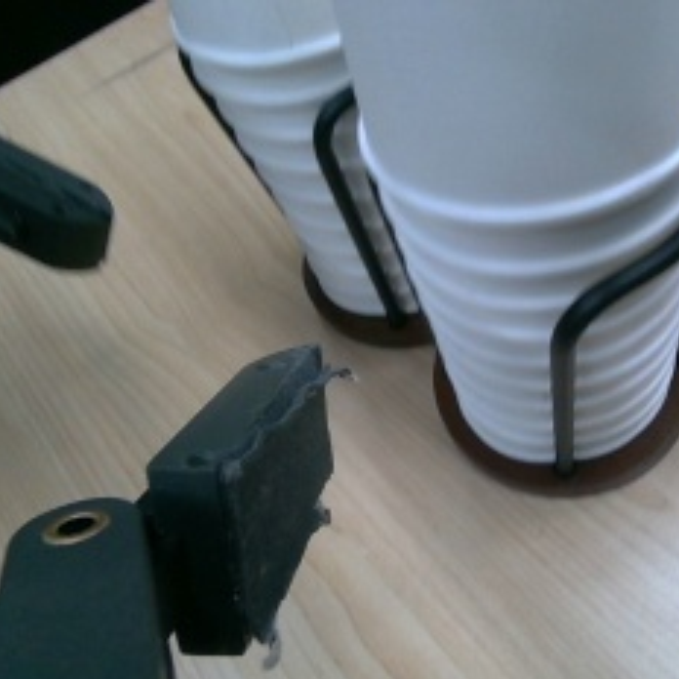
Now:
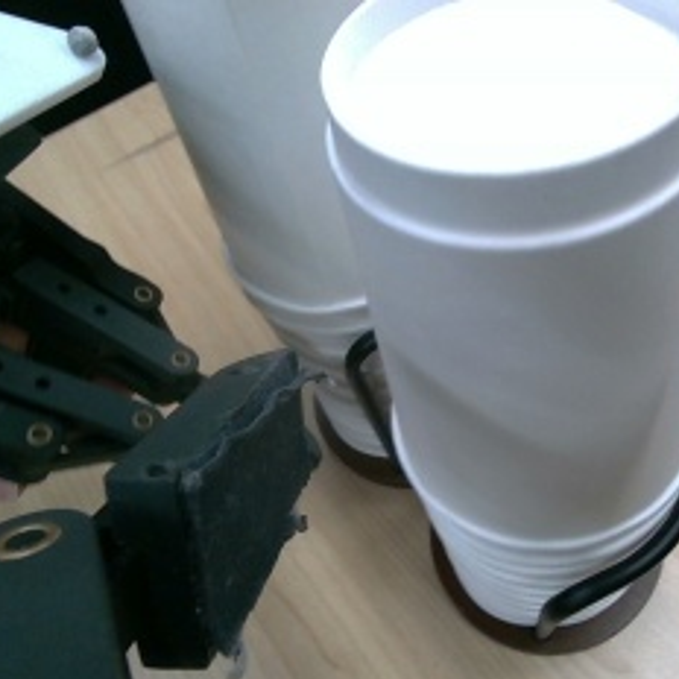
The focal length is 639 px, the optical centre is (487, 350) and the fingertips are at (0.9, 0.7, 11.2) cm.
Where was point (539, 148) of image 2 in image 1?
out of view
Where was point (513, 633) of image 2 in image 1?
[531, 473]
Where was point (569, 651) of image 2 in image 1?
[597, 491]
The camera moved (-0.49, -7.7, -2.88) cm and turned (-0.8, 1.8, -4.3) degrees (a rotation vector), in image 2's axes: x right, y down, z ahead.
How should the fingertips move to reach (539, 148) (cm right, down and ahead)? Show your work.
Match in image 1: out of view, so can't triangulate
Depth ≈ 8.9 cm
Right of the camera = (x − centre x) × depth / focal length = (539 − 487) × 8.9 / 639 = 0.7 cm
Down from the camera = (y − centre y) × depth / focal length = (148 − 350) × 8.9 / 639 = -2.8 cm
Offset = (right, down, depth) − fingertips = (0.7, -2.8, 8.9) − (0.9, 0.7, 11.2) = (-0.2, -3.5, -2.3) cm
Between the fingers? no
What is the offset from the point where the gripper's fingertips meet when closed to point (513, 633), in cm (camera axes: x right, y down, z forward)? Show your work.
Match in image 1: (531, 473)
Lens distortion: small
Without the rotation = (531, 473) rotated by (0.8, -1.8, 4.3) degrees = (502, 466)
Disparity in y = 466 − 633 = -167 px
Pixels from centre = 466 − 350 = 116 px
Depth = (focal length × move down − pixels from centre × move ahead) / disparity = (639 × (-7.7) − 116 × (-2.88)) / (-167) = (-4920.3 − (-334.08)) / (-167) = -4586.22 / (-167) = 27.5 cm
Right of the camera = (x − centre x) × depth / focal length = (513 − 487) × 27.5 / 639 = 1.1 cm
Down from the camera = (y − centre y) × depth / focal length = (633 − 350) × 27.5 / 639 = 12.2 cm
Offset = (right, down, depth) − fingertips = (1.1, 12.2, 27.5) − (0.9, 0.7, 11.2) = (0.2, 11.5, 16.3) cm
Between the fingers? no
